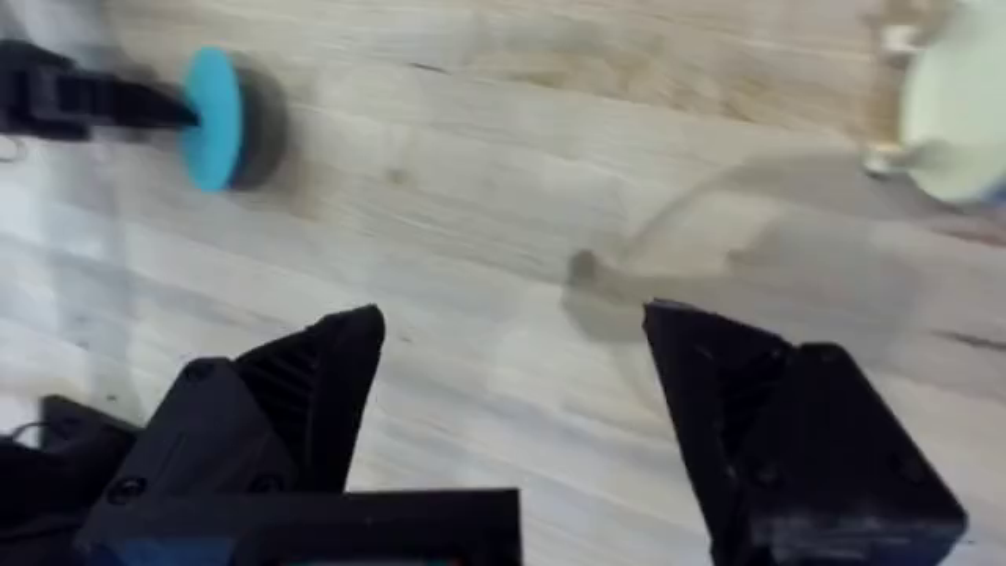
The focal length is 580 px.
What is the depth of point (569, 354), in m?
0.426
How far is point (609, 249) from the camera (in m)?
0.409
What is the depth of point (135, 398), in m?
0.560
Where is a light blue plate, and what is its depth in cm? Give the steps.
Pixel: (211, 140)
Edge pixels: (208, 191), (217, 50)
Size in pixels = √((217 - 208)² + (191 - 50)²) = 141 px
Actual size ≈ 11.2 cm
Depth = focal length · actual size / size in pixels = 580 · 11.2 / 141 = 46.1 cm
